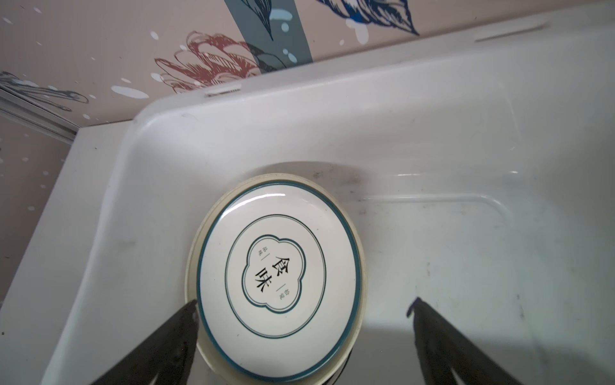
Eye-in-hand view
What distance is the dark-ringed emblem located at <276, 266> from the camera at?
Options: 23.4 centimetres | 34.9 centimetres | 15.6 centimetres
23.4 centimetres
How much is the distance from the spot at <490, 346> to the dark-ringed emblem located at <276, 266>?
Options: 14.5 centimetres | 21.2 centimetres
21.2 centimetres
Where along the depth axis is the spot at <363, 282>, counting from the camera?
Options: 19.1 centimetres | 12.7 centimetres
19.1 centimetres
Is it the case that the spot at <323, 367> is closer to the camera than the spot at <175, 157>?
Options: No | Yes
Yes
Range to the spot at <219, 215>?
Options: 25.5 centimetres | 14.1 centimetres
25.5 centimetres
camera to the spot at <490, 346> distance pls
Options: 37.8 centimetres | 19.7 centimetres | 72.5 centimetres
19.7 centimetres
